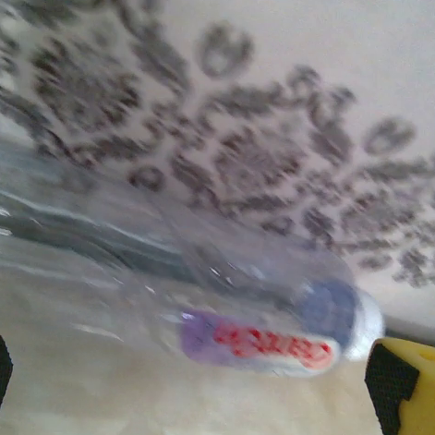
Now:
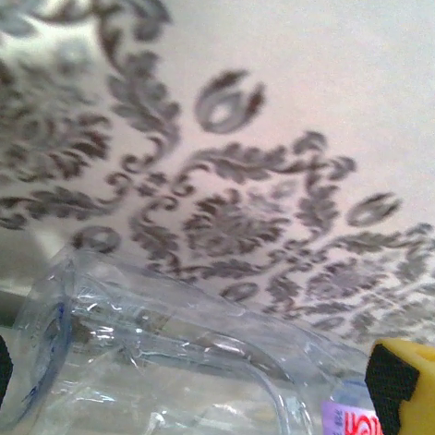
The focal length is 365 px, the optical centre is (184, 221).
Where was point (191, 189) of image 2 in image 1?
[13, 43]
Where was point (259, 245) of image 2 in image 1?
[125, 112]
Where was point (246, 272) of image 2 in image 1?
[134, 151]
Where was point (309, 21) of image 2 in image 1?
out of view
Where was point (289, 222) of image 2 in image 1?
[136, 77]
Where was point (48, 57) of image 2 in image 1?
out of view
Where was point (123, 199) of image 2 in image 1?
out of view
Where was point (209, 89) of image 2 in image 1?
out of view
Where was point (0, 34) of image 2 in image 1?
out of view
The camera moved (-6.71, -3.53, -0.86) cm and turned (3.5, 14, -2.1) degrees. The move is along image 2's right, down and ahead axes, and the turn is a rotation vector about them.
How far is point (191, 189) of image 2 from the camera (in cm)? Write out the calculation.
Same point in image 1: (13, 43)
Lens distortion: small
Corrected for the turn = (13, 43) rotated by (-3.5, -14, 2.1) degrees = (-97, 36)
Shift in x = -97 - 191 = -288 px
Pixels from centre = -97 - 184 = -281 px
Depth = (focal length × move right - pixels from centre × move ahead) / shift = (365 × (-6.71) - (-281) × (-0.86)) / (-288) = (-2449.15 - 241.66) / (-288) = -2690.81 / (-288) = 9.3 cm
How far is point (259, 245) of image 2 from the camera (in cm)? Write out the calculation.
Same point in image 1: (125, 112)
Lens distortion: small
Corrected for the turn = (125, 112) rotated by (-3.5, -14, 2.1) degrees = (34, 125)
Shift in x = 34 - 259 = -225 px
Pixels from centre = 34 - 184 = -150 px
Depth = (focal length × move right - pixels from centre × move ahead) / shift = (365 × (-6.71) - (-150) × (-0.86)) / (-225) = (-2449.15 - 129) / (-225) = -2578.15 / (-225) = 11.5 cm
